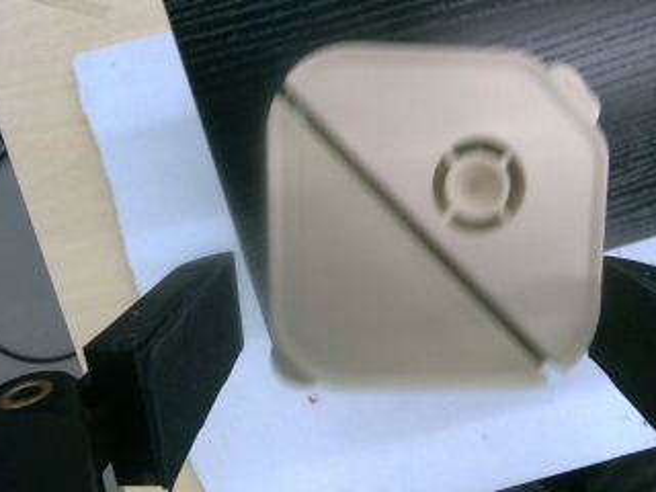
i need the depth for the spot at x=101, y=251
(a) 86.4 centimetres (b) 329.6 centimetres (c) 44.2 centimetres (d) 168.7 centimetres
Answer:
c
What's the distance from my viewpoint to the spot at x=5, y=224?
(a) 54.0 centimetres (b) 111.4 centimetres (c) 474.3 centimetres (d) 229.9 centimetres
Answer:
b
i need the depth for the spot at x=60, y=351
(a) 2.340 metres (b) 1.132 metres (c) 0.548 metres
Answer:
b
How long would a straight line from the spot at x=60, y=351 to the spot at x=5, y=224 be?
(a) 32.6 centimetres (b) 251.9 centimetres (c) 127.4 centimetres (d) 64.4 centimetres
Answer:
a
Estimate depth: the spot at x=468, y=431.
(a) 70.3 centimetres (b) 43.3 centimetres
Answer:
b
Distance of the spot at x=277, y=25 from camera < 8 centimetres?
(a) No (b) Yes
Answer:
a
